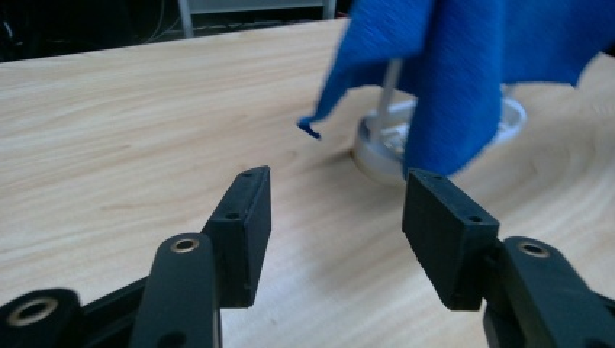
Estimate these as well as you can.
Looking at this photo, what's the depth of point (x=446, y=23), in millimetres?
147 mm
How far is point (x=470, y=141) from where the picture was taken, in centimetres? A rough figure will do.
17 cm
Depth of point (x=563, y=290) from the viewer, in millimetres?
55 mm
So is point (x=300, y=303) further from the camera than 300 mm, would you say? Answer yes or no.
no
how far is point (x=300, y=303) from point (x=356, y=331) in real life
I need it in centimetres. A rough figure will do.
3 cm
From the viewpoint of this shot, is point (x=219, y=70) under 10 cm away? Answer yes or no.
no
